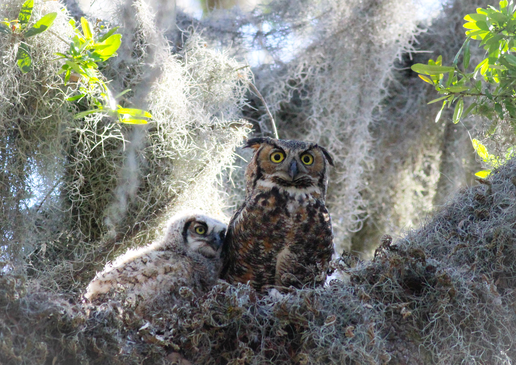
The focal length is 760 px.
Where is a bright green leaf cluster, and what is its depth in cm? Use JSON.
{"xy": [92, 75], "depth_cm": 167.3}
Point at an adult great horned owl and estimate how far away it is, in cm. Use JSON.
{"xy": [281, 216], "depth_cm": 176.2}
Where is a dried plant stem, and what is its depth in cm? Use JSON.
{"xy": [266, 108], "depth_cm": 199.5}
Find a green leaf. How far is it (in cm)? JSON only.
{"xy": [431, 69], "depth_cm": 164.1}
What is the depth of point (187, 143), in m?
1.908
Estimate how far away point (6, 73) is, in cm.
165.8
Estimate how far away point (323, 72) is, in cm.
243.2
